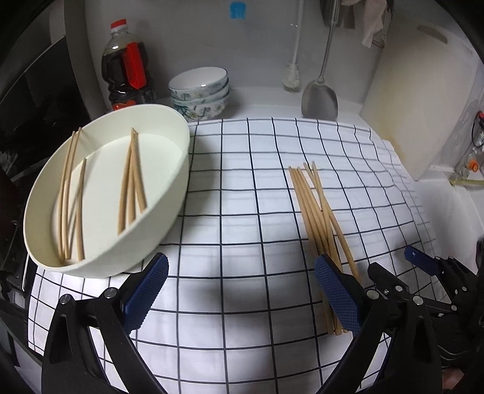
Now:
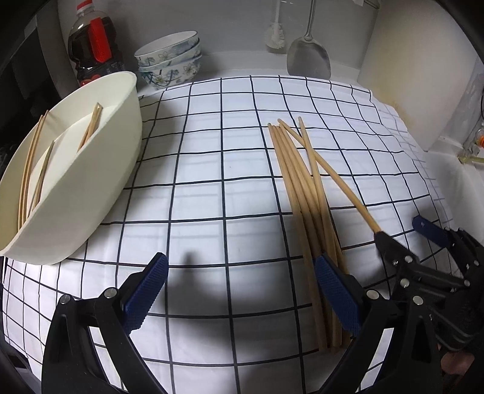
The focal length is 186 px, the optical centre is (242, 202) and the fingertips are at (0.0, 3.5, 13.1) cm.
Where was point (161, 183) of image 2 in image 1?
[209, 214]
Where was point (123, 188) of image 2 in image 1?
[177, 215]
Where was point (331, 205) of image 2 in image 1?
[335, 233]
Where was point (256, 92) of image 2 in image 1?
[277, 135]
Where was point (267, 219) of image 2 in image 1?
[291, 243]
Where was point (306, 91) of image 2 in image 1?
[317, 133]
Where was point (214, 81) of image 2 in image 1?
[242, 121]
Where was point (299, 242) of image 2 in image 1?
[313, 259]
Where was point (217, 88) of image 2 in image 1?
[245, 128]
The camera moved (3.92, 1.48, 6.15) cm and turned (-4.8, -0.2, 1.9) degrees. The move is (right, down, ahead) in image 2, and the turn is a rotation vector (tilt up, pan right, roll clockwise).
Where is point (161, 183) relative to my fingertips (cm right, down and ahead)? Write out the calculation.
Match in image 1: (209, 214)
Lens distortion: too large to triangulate
Estimated depth ≈ 17.0 cm
Right of the camera ≈ -8.0 cm
Down from the camera ≈ -1.8 cm
Offset = (right, down, depth) - fingertips = (-8.0, -1.8, 17.0) - (0.0, 3.5, 13.1) = (-8.0, -5.3, 3.9) cm
Would the fingertips close on that exact spot? no
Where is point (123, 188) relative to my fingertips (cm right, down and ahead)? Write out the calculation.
Match in image 1: (177, 215)
Lens distortion: too large to triangulate
Estimated depth ≈ 15.7 cm
Right of the camera ≈ -11.8 cm
Down from the camera ≈ -1.4 cm
Offset = (right, down, depth) - fingertips = (-11.8, -1.4, 15.7) - (0.0, 3.5, 13.1) = (-11.8, -4.9, 2.6) cm
Would the fingertips close on that exact spot? no
